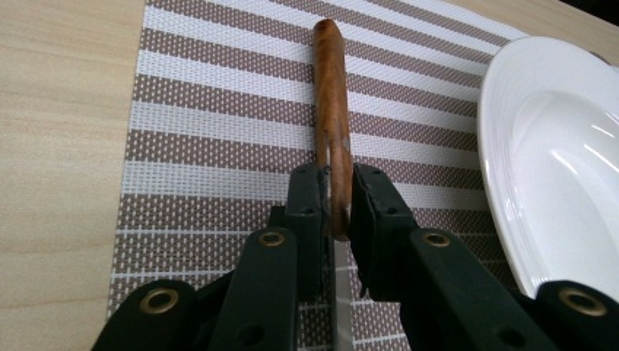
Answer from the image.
**Guess how far pixel (50, 319) is from the lens. [m]**
About 0.082 m

**Which is further into the scene, pixel (45, 303) or pixel (202, 170)?**
Pixel (202, 170)

**How far is pixel (123, 205) located from pixel (127, 72)? [m]**
About 0.050 m

